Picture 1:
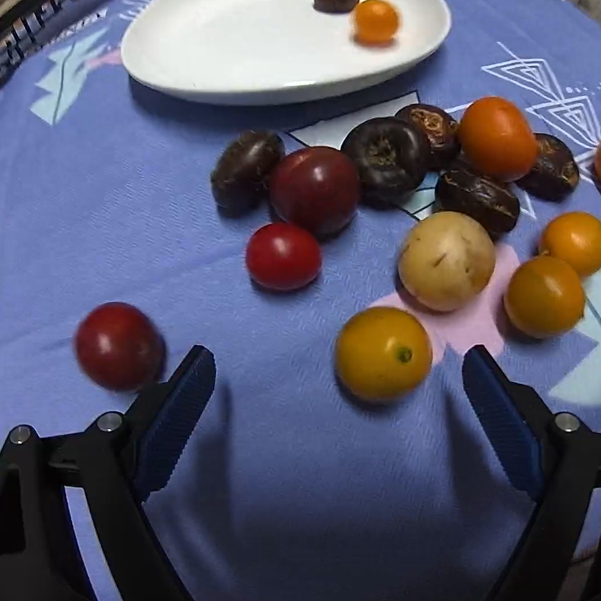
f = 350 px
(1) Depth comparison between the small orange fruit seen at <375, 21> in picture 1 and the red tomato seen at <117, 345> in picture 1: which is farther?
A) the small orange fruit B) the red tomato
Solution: A) the small orange fruit
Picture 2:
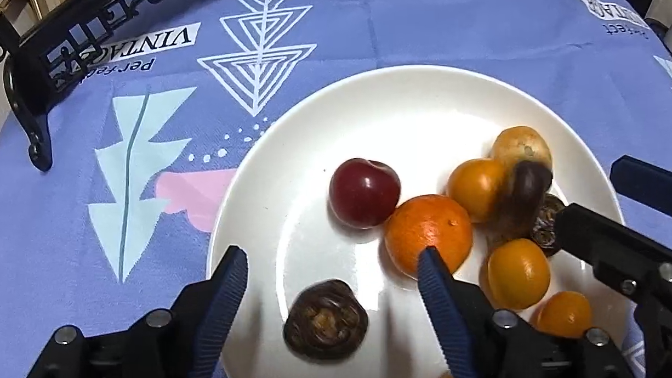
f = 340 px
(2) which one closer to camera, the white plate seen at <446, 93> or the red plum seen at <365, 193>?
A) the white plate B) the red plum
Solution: B) the red plum
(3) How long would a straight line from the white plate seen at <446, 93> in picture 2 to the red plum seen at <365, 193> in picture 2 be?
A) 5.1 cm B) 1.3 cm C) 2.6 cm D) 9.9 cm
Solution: D) 9.9 cm
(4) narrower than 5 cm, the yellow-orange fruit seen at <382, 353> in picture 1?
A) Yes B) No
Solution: A) Yes
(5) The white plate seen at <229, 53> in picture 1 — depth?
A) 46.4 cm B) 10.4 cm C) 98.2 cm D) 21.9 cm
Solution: D) 21.9 cm
